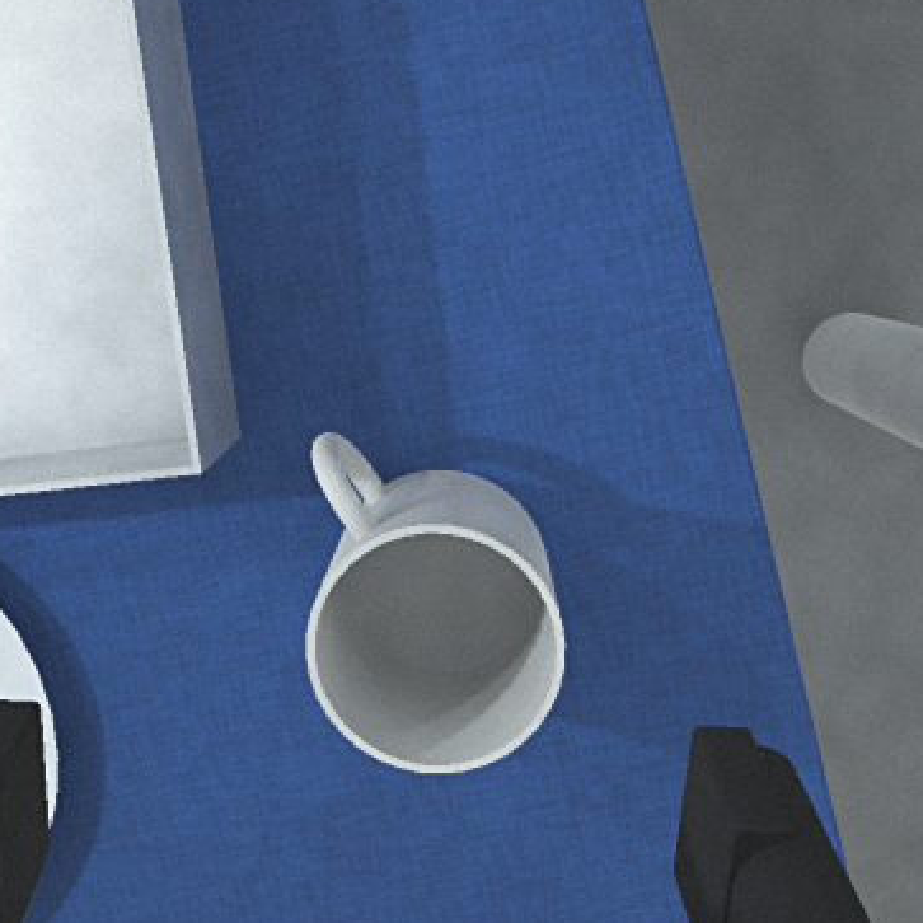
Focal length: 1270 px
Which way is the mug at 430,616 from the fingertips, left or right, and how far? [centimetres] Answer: Right: 2.1 centimetres
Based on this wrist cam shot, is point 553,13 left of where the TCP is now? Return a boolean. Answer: False
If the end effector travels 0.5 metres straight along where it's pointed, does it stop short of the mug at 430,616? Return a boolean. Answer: False
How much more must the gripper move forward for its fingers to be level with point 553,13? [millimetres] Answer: Roughly 405 millimetres
